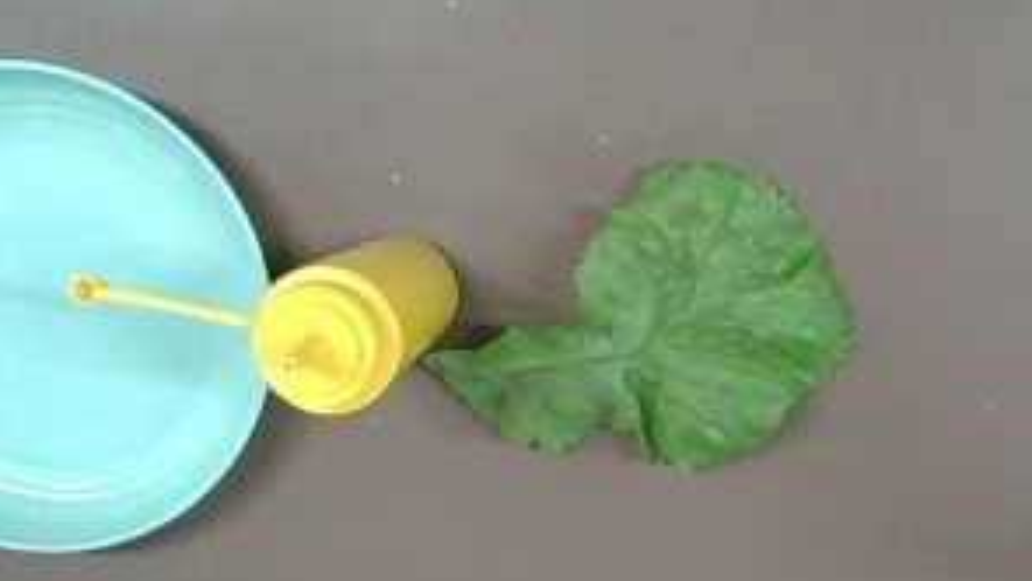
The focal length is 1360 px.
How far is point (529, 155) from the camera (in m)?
0.552
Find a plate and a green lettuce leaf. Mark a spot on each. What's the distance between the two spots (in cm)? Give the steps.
Plate: at (33, 421), depth: about 57.0 cm
Green lettuce leaf: at (711, 323), depth: about 55.2 cm
Difference in the image plane: about 28.9 cm
Depth difference = 57.0 - 55.2 = 1.8 cm
Straight-line distance = sqrt(difference in the image plane^2 + depth difference^2) = sqrt(28.9^2 + 1.8^2) = 29.0 cm
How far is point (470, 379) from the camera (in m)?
0.558
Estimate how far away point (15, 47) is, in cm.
54.4
